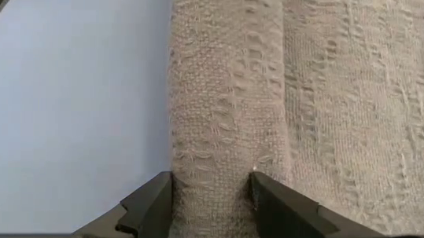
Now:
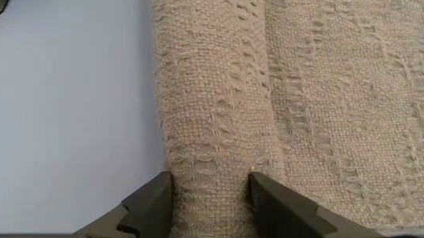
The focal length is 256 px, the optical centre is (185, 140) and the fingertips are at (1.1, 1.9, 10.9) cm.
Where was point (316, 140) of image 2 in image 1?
[322, 149]
